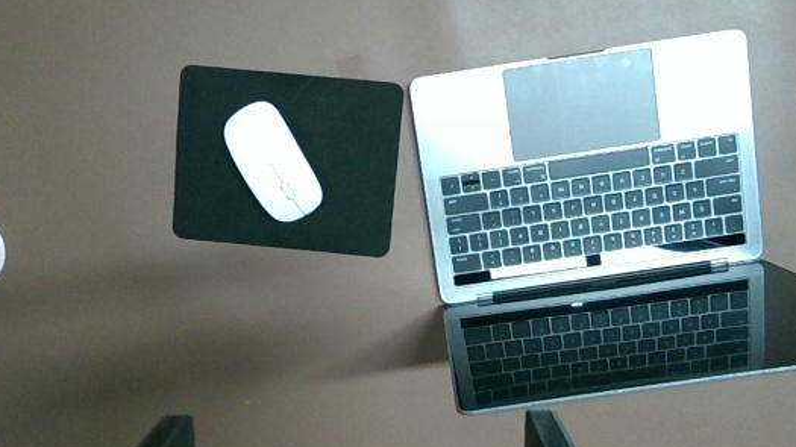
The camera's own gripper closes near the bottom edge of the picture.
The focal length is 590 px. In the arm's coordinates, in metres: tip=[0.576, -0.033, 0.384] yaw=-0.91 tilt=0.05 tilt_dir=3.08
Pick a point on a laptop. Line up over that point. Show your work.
Laptop: pixel (595, 170)
Spot straight below the gripper: (402, 220)
Gap right in the image ≈ 0.177 m
Gap up in the image ≈ 0.044 m
Image right, in the arm's axes = (cos(yaw), sin(yaw)) = (cos(-0.91), sin(-0.91)) = (0.614, -0.790)
Image up, in the arm's axes = (-sin(yaw), cos(yaw)) = (0.790, 0.614)
Move = gap right × image right + gap up × image up = 0.177 × (0.614, -0.790) + 0.044 × (0.790, 0.614) = (0.143, -0.113) m
New position = tip + move = (0.576, -0.033) + (0.143, -0.113) = (0.719, -0.146) m
Distance to move = √(0.143² + (-0.113)²) = 0.182 m
Already lined up (within 0.02 m)? 0.182 ≥ 0.02, so no
